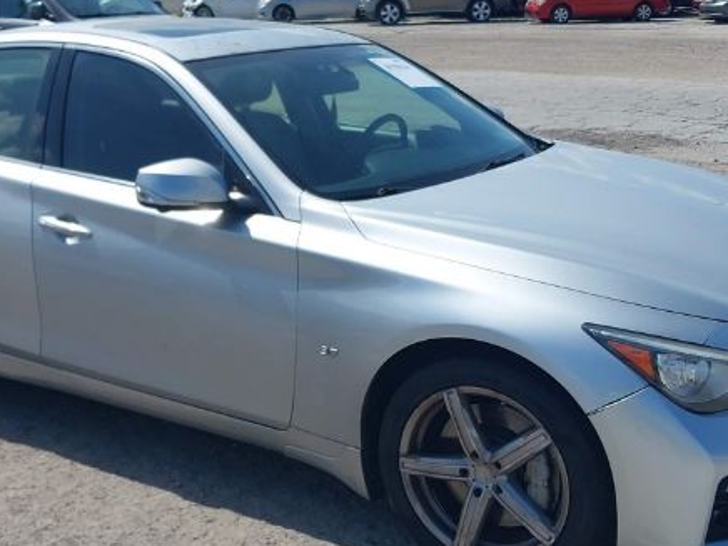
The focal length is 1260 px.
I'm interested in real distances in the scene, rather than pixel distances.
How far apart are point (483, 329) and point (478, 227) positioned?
0.45 metres

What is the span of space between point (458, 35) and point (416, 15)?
7821 mm

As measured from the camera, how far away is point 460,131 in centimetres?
505

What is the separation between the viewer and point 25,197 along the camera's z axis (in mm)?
4809

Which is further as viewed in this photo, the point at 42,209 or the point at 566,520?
the point at 42,209

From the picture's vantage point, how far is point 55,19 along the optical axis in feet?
49.6

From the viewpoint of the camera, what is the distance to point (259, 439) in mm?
4319

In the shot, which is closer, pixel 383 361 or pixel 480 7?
pixel 383 361

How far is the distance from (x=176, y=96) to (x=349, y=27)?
113ft

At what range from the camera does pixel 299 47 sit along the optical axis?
16.8 feet

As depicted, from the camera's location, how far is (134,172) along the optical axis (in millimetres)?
4628

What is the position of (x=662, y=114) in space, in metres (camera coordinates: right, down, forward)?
(3.45, -1.83, 14.64)

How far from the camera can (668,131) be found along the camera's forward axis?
521 inches

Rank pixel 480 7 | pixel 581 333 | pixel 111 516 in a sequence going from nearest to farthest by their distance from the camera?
pixel 581 333, pixel 111 516, pixel 480 7

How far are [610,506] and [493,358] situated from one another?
54 cm

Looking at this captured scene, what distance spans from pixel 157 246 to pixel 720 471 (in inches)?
81.5

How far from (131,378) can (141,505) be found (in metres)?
0.46

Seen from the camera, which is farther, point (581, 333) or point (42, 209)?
point (42, 209)

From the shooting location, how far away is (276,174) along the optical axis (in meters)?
4.28

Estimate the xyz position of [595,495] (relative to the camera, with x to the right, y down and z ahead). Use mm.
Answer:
(657, 631, 3560)

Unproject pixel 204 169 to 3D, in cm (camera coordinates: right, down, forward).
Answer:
(-53, -34, 419)

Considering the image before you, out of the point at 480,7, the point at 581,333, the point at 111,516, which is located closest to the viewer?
the point at 581,333

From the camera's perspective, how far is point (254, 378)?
422 cm
